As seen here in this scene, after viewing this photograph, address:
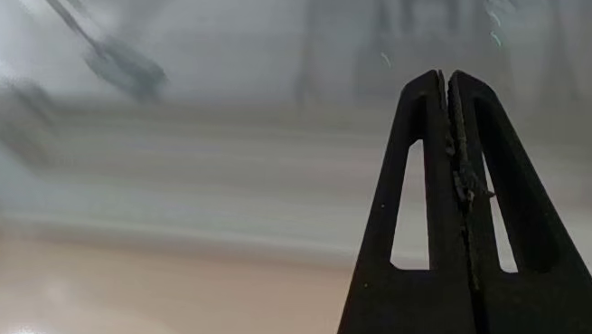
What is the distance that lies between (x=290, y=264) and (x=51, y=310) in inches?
5.27

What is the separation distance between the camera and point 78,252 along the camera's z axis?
1.209 ft

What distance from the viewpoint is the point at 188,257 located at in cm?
34.8

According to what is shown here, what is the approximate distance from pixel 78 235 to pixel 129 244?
3.5 centimetres

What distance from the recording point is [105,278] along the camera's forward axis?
355mm

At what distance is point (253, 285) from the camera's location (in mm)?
329

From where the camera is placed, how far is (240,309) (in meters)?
0.325

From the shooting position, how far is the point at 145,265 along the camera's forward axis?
353 mm

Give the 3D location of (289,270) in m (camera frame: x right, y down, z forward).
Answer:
(-0.002, 0.056, 0.329)

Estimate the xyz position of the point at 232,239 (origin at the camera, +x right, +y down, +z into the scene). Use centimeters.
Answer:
(-3.4, 4.0, 34.5)

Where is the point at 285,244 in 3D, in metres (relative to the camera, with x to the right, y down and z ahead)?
(-0.005, 0.042, 0.334)

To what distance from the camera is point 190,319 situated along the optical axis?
330 millimetres

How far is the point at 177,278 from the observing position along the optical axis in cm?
34.4

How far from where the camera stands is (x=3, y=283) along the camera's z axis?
0.370m
